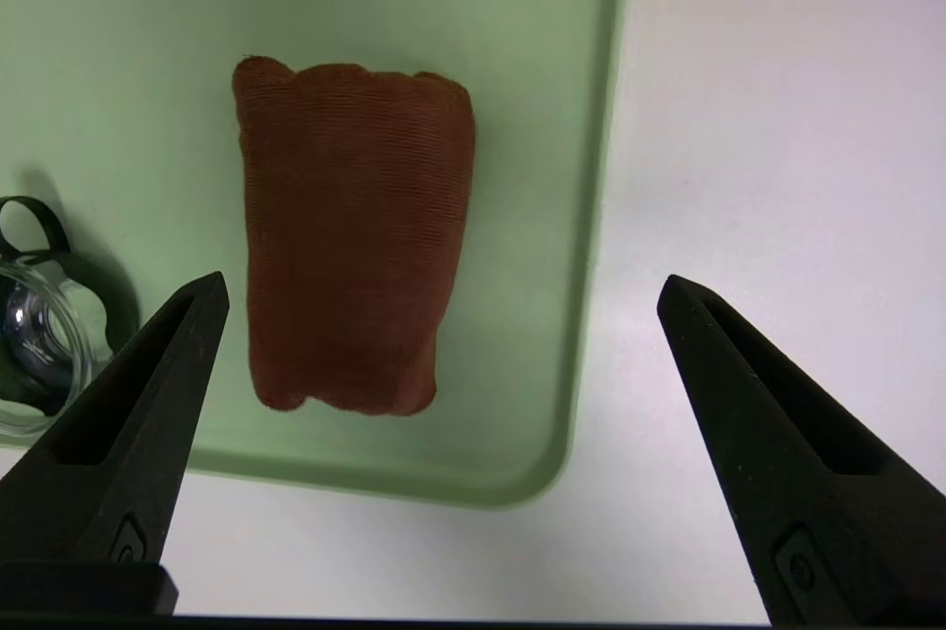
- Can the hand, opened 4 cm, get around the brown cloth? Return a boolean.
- False
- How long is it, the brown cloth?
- 11.2 cm
